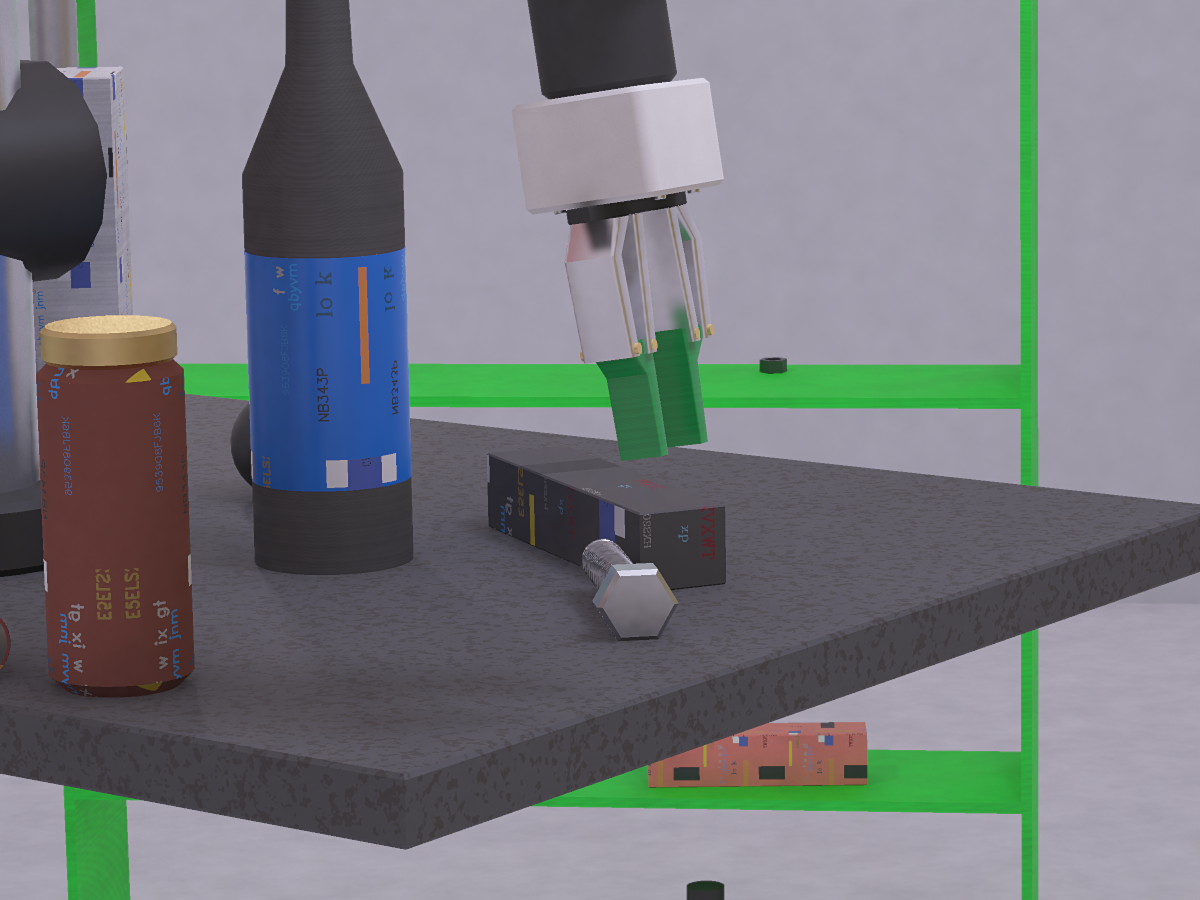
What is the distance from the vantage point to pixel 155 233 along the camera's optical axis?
18.329 feet

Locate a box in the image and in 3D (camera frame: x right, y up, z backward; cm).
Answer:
[608,507], at (0.4, -2.7, -196.4)

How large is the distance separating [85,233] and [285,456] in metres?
0.155

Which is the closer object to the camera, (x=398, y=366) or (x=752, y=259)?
(x=398, y=366)

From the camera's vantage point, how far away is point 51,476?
1.742 meters

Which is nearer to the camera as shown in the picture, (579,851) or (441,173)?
(579,851)

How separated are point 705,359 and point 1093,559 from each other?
11.493ft

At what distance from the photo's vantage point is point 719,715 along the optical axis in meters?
1.782

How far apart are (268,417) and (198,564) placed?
3.35 inches

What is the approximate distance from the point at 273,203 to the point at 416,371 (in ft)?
4.630

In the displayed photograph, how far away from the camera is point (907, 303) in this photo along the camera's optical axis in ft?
17.952

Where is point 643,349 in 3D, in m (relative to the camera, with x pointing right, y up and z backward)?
(0.017, 0.040, -1.676)

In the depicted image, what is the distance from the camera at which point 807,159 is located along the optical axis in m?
5.456

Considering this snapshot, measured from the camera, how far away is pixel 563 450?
210.0 cm

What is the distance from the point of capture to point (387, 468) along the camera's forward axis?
1998mm

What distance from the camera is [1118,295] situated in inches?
213.94

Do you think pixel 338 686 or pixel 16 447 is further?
pixel 16 447

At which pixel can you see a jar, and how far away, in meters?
(115, 506), 1.734 meters

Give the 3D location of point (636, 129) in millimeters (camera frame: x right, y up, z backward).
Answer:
(14, 125, -1653)
